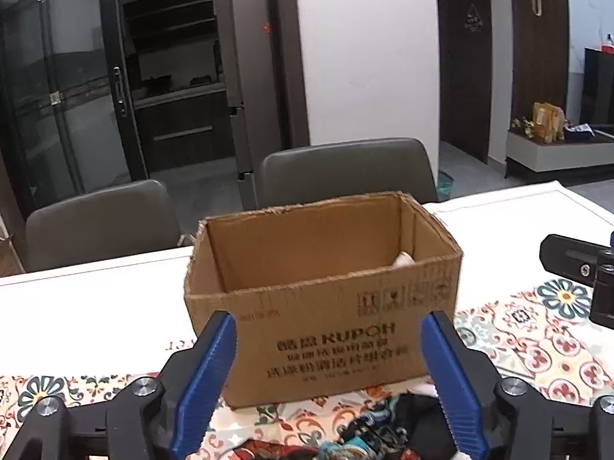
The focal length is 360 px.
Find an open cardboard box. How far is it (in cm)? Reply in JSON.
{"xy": [327, 296], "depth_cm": 26.9}
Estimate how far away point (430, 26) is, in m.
1.29
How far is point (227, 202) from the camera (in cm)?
256.7
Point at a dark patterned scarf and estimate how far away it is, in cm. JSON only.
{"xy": [333, 458], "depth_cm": 22.2}
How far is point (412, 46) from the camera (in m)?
1.32
